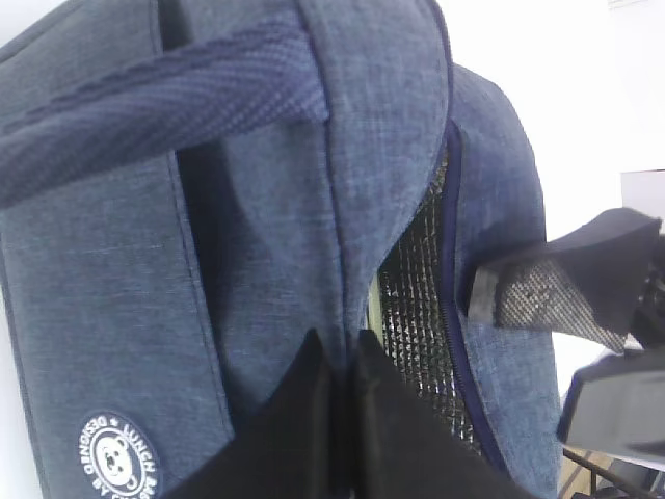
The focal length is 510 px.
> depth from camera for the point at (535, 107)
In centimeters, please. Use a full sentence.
The camera is separated from the point at (535, 107) by 57.5 centimetres.
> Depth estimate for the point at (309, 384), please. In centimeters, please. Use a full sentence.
Relative to the camera, the point at (309, 384) sits at a depth of 9.1 centimetres.
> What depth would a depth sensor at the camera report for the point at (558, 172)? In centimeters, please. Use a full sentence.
The photo places the point at (558, 172) at a depth of 63.3 centimetres.
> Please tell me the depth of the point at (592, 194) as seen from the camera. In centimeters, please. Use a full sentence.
The photo places the point at (592, 194) at a depth of 72.3 centimetres.
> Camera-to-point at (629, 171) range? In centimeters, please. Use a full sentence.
Seen from the camera, the point at (629, 171) lies at a depth of 83.3 centimetres.
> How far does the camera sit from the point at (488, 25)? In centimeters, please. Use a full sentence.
Measured from the camera, the point at (488, 25) is 49.4 centimetres away.
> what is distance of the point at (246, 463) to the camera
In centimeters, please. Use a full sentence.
From the viewpoint of this photo, the point at (246, 463) is 6.8 centimetres away.
